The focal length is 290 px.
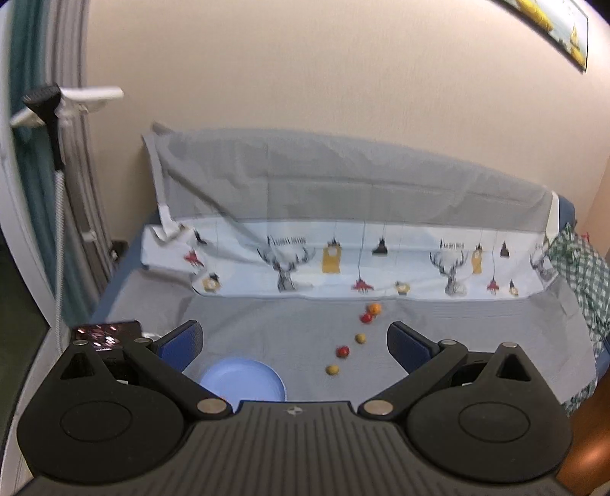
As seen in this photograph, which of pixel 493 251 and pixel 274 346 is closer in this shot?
pixel 274 346

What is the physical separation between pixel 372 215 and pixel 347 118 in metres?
0.33

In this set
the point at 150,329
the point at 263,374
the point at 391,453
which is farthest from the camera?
the point at 263,374

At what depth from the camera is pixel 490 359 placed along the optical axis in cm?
7.3

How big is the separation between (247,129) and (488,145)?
0.92m

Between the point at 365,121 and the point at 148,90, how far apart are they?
0.74m

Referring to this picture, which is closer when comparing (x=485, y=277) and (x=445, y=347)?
(x=445, y=347)

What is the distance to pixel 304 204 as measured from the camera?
0.83m

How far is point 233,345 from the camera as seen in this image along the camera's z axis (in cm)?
67.3

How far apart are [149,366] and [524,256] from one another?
1.36 meters

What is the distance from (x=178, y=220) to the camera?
77.5 cm

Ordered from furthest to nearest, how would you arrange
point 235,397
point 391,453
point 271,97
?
point 271,97, point 235,397, point 391,453

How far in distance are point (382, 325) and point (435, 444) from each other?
2.570ft

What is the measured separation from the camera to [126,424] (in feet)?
0.15

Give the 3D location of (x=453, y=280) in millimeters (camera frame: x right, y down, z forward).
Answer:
(576, 93, 931)

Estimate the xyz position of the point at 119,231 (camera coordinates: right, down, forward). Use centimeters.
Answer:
(-74.8, -9.8, 102.9)

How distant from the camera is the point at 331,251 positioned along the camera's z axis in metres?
0.90

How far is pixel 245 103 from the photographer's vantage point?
80.2 centimetres

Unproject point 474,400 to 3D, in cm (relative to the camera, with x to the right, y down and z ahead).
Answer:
(4.5, 3.7, 5.5)

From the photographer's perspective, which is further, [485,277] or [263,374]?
[485,277]

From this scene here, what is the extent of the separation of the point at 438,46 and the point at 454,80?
139 millimetres

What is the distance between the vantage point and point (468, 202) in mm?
873

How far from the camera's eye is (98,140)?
2.655 feet
